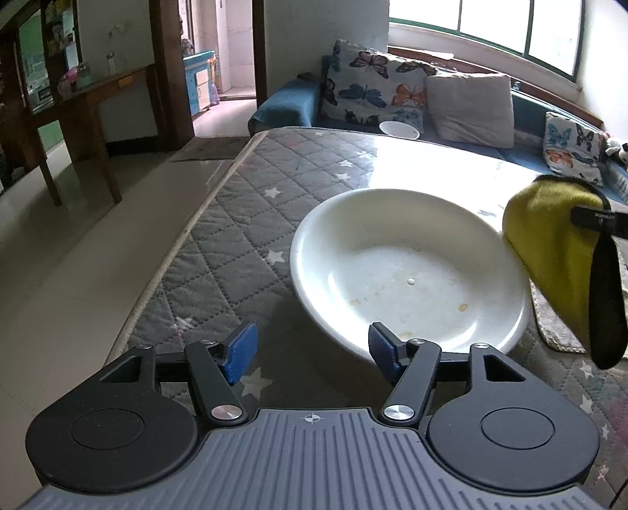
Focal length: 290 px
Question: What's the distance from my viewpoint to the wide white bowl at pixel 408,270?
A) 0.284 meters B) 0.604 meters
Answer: A) 0.284 meters

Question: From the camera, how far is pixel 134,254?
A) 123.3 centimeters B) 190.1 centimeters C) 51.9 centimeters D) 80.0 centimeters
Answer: A) 123.3 centimeters

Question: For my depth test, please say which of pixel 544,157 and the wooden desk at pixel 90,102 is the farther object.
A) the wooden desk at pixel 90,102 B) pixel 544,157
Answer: B) pixel 544,157

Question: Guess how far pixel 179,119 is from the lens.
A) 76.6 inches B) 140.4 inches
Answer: A) 76.6 inches

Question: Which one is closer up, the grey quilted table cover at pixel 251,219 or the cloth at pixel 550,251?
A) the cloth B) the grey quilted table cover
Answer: A) the cloth

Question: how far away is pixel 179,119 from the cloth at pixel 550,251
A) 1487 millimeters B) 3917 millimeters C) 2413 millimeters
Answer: C) 2413 millimeters

